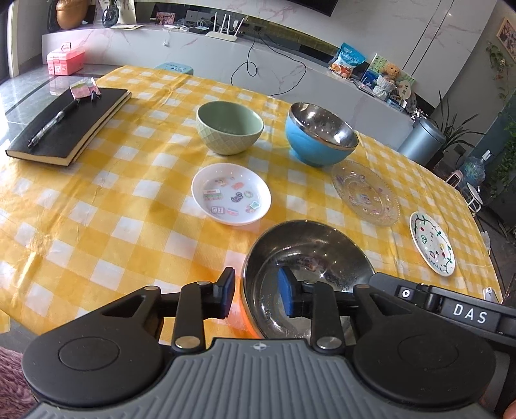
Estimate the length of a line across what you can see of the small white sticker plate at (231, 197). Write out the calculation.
True span ≈ 9.8 cm
Edge pixels: (192, 182), (270, 206)
Span in the image = √((270 - 192)² + (206 - 182)²) = 82 px
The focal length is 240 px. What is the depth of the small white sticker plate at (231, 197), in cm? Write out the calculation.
Distance = focal length × true span / span in the image = 240 × 9.8 / 82 = 28.7 cm
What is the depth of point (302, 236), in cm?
20.8
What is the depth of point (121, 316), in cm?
7.3
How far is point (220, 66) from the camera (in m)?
1.309
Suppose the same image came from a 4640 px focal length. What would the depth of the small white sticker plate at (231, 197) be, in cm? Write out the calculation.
Distance = focal length × true span / span in the image = 4640 × 9.8 / 82 = 554.5 cm
